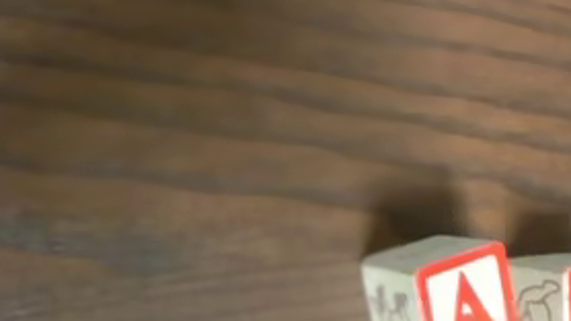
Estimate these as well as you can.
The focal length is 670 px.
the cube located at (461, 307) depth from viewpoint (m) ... 0.17
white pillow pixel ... can't see any white pillow
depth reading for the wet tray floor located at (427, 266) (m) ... can't see any wet tray floor
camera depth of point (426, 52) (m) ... 0.20
